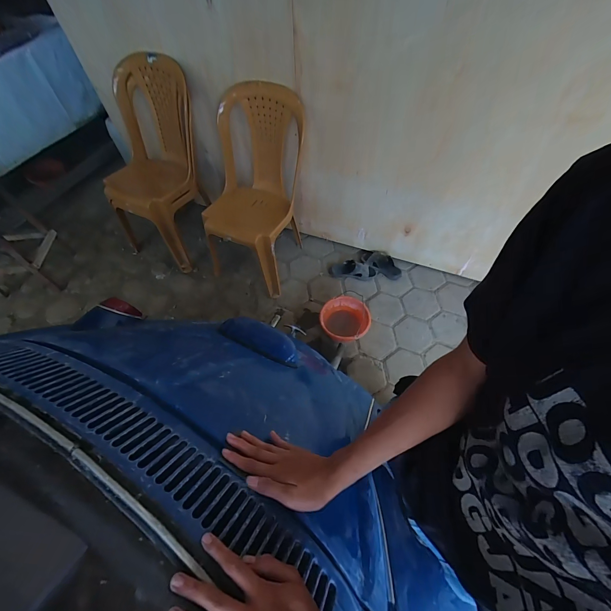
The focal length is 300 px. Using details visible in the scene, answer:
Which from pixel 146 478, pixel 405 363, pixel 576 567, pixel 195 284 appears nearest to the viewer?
pixel 576 567

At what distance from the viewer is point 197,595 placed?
29.6 centimetres

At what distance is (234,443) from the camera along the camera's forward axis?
45.4 cm

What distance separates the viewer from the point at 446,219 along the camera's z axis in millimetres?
1328

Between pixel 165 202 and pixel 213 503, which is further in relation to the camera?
pixel 165 202

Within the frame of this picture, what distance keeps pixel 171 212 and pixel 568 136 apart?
5.495 feet

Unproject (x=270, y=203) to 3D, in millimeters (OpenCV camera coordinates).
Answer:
(-187, -547, 1603)

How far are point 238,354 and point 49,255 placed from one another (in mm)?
1751

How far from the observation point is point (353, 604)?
1.336 feet

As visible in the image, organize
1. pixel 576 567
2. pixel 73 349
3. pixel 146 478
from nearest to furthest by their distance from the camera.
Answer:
pixel 576 567
pixel 146 478
pixel 73 349

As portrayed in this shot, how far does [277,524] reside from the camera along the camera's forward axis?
397mm

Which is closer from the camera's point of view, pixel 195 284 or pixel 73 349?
pixel 73 349

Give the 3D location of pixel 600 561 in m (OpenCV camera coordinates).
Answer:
(0.192, 0.167, 0.194)

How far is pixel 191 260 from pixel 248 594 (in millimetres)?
1666

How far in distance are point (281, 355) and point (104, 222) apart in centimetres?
172.1

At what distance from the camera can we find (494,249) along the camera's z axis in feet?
4.855

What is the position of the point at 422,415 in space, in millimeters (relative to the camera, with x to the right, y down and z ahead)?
(157, 147, 398)

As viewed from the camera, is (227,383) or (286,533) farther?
(227,383)

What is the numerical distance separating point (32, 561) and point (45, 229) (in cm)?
177.8

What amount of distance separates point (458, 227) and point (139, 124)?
1659 millimetres

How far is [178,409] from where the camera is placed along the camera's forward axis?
47.1cm

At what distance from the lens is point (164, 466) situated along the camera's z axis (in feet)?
1.276

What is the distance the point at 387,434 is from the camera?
1.342 ft
